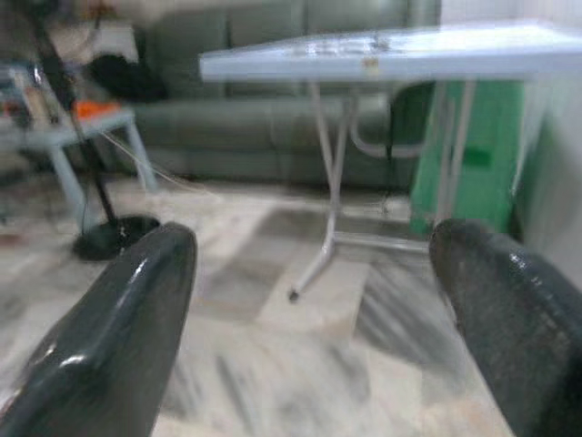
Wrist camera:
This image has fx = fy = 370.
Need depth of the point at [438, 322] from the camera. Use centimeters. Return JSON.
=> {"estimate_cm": 105.3}
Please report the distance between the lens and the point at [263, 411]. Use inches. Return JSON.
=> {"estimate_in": 34.0}
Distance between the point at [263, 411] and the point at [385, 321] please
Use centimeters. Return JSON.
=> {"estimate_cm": 42.6}
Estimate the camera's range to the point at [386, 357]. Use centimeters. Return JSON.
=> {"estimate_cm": 96.7}
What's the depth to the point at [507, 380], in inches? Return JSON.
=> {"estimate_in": 2.9}
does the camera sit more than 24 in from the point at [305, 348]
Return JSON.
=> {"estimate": true}
